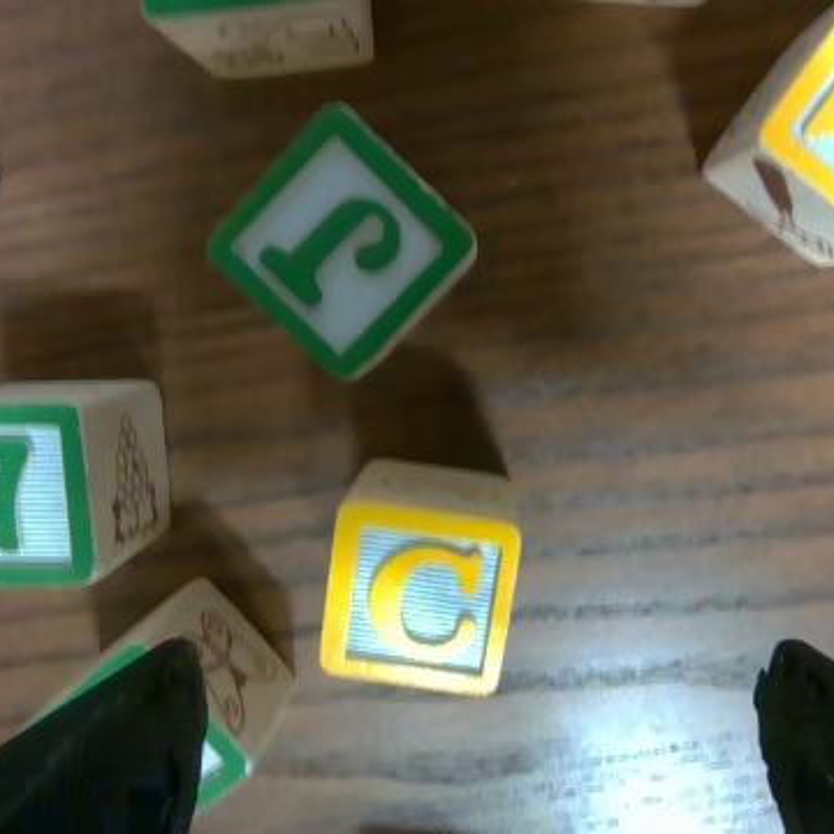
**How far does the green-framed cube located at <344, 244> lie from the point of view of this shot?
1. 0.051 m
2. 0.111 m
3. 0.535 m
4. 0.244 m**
2

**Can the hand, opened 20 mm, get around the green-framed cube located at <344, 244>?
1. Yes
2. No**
2

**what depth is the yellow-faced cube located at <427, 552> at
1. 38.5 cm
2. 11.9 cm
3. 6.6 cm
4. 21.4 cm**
2

